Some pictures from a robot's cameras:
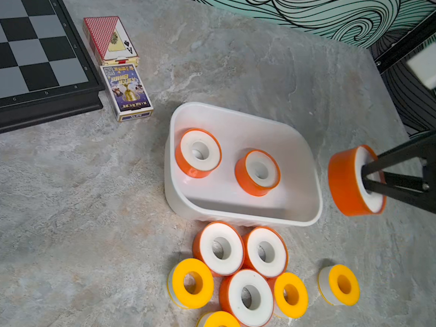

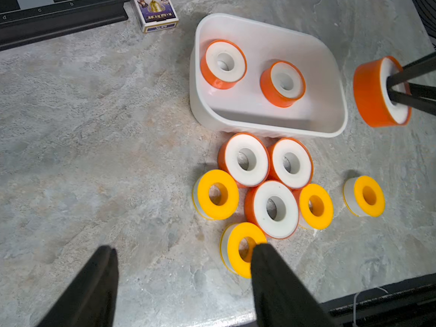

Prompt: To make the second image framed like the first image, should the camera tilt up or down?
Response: Up

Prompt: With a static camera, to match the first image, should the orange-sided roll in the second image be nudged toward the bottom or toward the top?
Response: Toward the bottom

